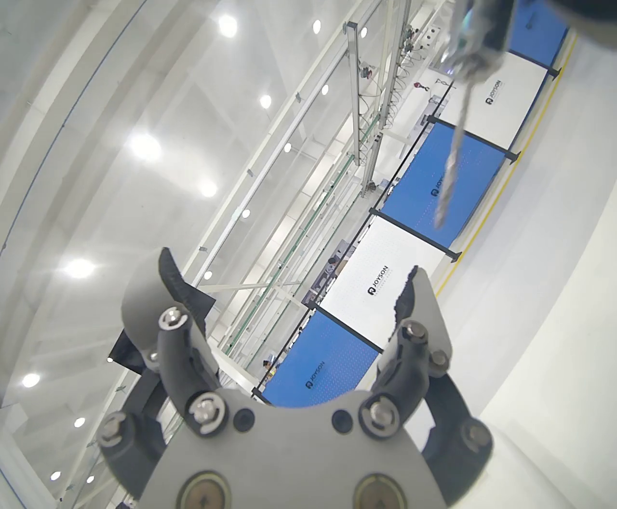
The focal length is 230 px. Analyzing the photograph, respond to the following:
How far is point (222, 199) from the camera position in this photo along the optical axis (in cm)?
419.4

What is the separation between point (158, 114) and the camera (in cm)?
296.7

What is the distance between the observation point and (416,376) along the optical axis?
70mm

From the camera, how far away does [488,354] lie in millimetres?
1313

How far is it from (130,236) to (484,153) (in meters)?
4.84

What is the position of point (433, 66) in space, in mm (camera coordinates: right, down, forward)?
(2720, -3753, 4237)

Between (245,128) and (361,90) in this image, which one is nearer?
(245,128)

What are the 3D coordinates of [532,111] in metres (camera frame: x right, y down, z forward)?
(2.986, -1.837, 2.598)

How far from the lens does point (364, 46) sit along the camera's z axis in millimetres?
4106

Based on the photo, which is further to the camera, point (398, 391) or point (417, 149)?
point (417, 149)

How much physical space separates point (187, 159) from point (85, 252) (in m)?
1.91

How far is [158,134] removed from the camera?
3065 mm

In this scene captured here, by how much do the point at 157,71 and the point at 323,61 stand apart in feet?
9.10

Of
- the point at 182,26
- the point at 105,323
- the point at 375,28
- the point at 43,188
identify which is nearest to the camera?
the point at 43,188

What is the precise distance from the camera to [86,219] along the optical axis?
9.325 ft

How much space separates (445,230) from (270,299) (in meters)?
4.12

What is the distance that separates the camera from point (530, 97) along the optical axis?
100.41 inches

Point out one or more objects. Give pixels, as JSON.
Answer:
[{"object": "blurred blade", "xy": [452, 162]}]
